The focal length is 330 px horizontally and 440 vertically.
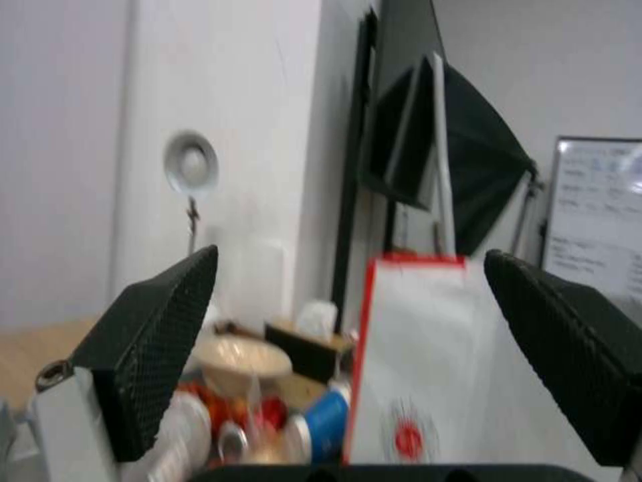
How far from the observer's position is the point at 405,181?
1.201 metres

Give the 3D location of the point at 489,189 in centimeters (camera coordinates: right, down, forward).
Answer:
(64.2, -15.6, 124.2)

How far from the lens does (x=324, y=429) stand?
512 mm

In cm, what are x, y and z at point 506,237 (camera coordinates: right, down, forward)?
(132.9, -3.3, 233.6)

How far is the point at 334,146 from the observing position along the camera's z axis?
1.064 metres

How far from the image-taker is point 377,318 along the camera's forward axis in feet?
0.821

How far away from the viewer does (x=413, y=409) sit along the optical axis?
9.13 inches

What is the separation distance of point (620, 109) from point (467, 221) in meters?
1.720

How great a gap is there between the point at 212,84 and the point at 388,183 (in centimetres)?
64.0

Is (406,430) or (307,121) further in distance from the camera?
(307,121)

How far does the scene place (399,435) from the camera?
23.7 cm

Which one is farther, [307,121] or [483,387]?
[307,121]

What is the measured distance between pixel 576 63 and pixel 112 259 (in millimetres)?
2886

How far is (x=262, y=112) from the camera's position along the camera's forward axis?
3.205 feet

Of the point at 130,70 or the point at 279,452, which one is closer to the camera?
the point at 279,452

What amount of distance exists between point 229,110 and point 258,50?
16.7 centimetres

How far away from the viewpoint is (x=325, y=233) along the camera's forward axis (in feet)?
3.553
